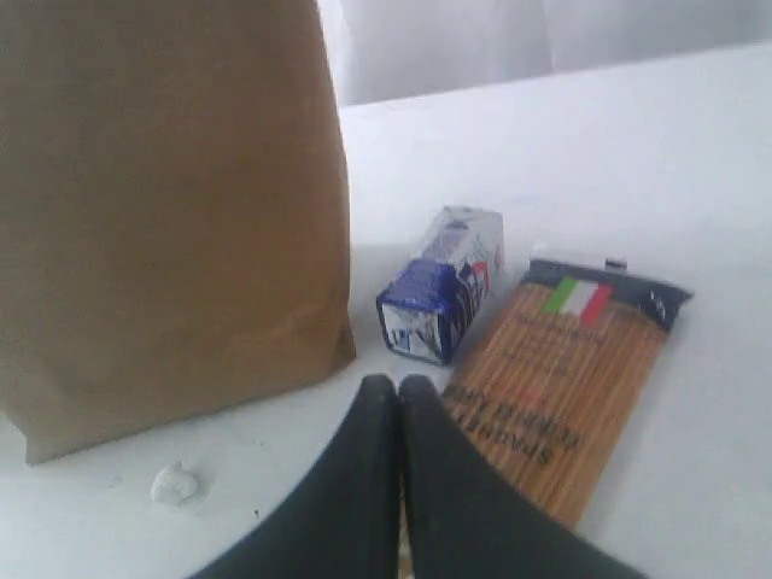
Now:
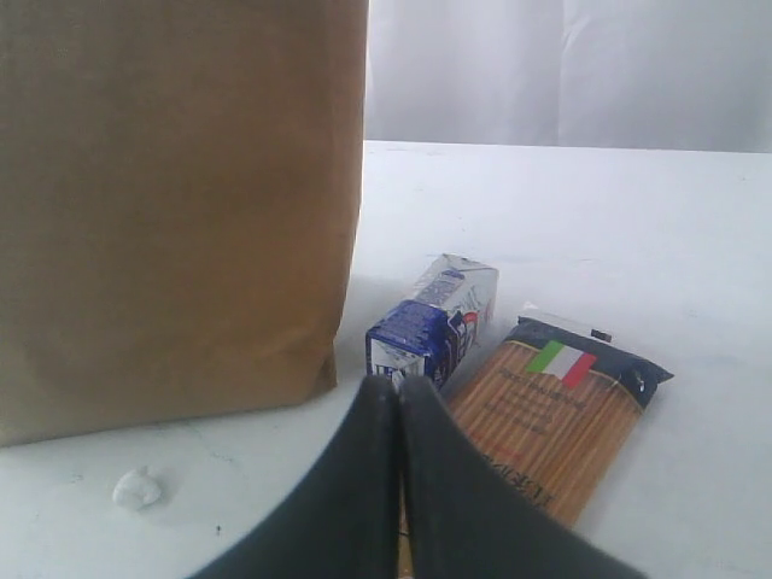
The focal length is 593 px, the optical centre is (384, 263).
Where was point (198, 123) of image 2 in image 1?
[162, 114]
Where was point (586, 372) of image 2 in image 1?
[604, 305]
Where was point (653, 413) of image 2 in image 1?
[678, 336]
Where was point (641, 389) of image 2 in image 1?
[662, 314]
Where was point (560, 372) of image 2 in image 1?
[577, 309]
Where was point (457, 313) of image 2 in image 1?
[465, 264]
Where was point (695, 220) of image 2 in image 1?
[703, 130]
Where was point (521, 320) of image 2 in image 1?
[533, 261]
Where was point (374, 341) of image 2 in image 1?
[385, 307]
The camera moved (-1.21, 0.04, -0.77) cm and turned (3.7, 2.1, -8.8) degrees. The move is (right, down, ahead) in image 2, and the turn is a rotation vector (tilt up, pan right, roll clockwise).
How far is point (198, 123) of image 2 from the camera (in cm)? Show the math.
Same point in image 1: (162, 114)
Lens distortion: small
Without the rotation = (162, 114) rotated by (-3.7, -2.1, 8.8) degrees = (163, 119)
Shift in x = 163 - 198 = -35 px
Pixels from centre = 163 - 384 = -221 px
Depth = (focal length * move right - pixels from centre * move ahead) / shift = (593 * (-1.21) - (-221) * (-0.77)) / (-35) = (-717.53 - 170.17) / (-35) = -887.7 / (-35) = 25.4 cm
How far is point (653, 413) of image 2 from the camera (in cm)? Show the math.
Same point in image 1: (678, 336)
Lens distortion: small
Without the rotation = (678, 336) rotated by (-3.7, -2.1, 8.8) degrees = (638, 416)
Shift in x = 638 - 653 = -15 px
Pixels from centre = 638 - 384 = 254 px
Depth = (focal length * move right - pixels from centre * move ahead) / shift = (593 * (-1.21) - 254 * (-0.77)) / (-15) = (-717.53 - (-195.58)) / (-15) = -521.95 / (-15) = 34.8 cm
